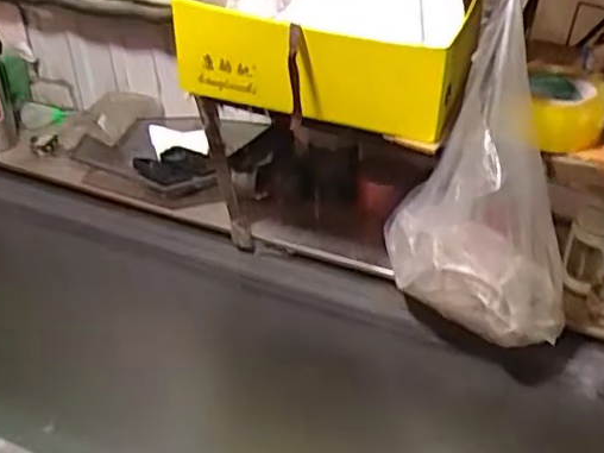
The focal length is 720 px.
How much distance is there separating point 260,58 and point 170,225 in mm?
426

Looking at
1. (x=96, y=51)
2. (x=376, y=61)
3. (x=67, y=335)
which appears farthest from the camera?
(x=96, y=51)

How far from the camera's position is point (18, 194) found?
1.24 meters

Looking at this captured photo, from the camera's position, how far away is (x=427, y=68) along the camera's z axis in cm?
76.6

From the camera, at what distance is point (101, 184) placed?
3.950ft

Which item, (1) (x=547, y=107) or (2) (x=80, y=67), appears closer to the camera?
(1) (x=547, y=107)

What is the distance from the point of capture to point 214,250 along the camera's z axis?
3.693 ft

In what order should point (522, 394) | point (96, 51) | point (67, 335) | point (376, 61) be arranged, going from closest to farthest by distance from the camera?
point (376, 61), point (522, 394), point (67, 335), point (96, 51)

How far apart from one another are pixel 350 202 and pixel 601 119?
498 millimetres

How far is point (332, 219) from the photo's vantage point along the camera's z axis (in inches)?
49.44

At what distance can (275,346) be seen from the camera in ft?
3.17

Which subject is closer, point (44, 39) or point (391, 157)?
point (391, 157)

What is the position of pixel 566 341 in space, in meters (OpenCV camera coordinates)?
(0.348, 0.152, 0.932)

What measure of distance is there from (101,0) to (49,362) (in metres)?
0.62

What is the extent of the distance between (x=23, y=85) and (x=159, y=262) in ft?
1.91

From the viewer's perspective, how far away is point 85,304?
1086 mm

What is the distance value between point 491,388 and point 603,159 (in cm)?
30.5

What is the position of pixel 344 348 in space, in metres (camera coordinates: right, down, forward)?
(0.057, 0.164, 0.956)

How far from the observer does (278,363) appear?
939 millimetres

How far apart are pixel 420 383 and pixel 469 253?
0.19m

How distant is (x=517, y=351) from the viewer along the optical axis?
0.91m

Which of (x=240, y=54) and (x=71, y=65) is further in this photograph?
(x=71, y=65)

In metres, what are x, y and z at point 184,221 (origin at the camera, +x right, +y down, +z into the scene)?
(-0.190, -0.007, 1.174)
